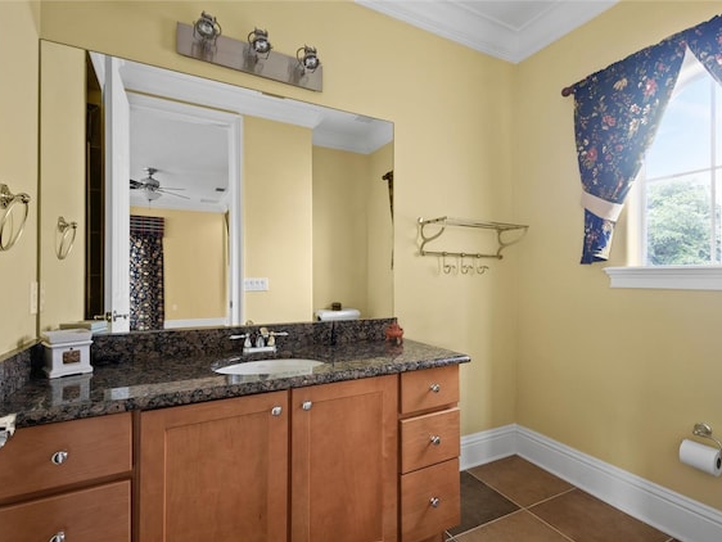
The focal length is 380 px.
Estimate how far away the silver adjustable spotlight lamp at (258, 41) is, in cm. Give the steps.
Edge pixels: (260, 28), (260, 58)
Physical size ~ 14.0 cm
Size in pixels = 58 - 28 = 30 px
Distance from the camera = focal length * physical size / size in pixels = 380 * 14.0 / 30 = 177.3 cm
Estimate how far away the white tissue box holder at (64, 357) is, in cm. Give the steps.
Edge pixels: (42, 368), (93, 368)
Physical size ~ 17.4 cm
Size in pixels = 93 - 42 = 51 px
Distance from the camera = focal length * physical size / size in pixels = 380 * 17.4 / 51 = 129.6 cm
